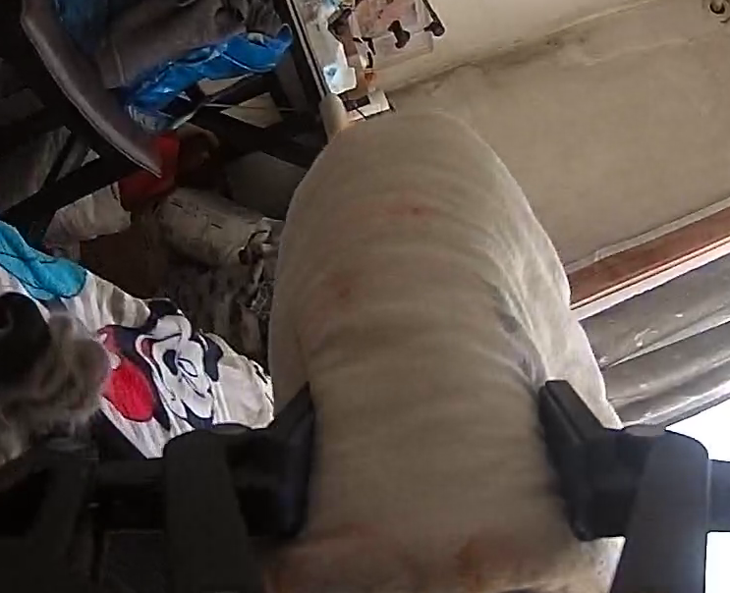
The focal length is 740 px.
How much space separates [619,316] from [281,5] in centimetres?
120.4

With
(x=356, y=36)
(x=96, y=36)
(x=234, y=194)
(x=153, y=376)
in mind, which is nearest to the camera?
(x=153, y=376)

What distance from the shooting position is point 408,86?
2244 millimetres

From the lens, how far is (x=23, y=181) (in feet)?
4.15

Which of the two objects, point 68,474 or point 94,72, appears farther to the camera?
point 94,72

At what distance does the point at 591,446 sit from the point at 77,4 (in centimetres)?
94.9

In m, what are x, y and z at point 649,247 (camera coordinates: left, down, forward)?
(-0.821, -0.133, 2.002)

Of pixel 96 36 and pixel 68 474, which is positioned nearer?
pixel 68 474

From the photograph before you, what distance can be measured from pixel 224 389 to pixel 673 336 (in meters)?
1.47

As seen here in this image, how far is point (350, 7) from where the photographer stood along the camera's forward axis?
160.1 cm

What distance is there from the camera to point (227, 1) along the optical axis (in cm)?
94.2

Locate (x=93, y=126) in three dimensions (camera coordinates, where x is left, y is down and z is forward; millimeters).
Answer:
(394, -236, 982)

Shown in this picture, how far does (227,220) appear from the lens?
1792mm

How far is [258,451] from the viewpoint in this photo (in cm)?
10.5

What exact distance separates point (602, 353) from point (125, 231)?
1.24 m

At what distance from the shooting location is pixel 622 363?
1831mm

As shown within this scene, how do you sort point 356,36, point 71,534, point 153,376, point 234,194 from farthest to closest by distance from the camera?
point 234,194 > point 356,36 > point 153,376 > point 71,534

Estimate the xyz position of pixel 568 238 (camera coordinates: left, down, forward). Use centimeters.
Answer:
(-59.0, -16.7, 206.9)

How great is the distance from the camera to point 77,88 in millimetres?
902

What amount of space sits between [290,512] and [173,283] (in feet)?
5.69

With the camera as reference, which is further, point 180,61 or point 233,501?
point 180,61

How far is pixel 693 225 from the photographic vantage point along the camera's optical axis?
199.8cm

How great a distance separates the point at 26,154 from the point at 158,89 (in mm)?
405
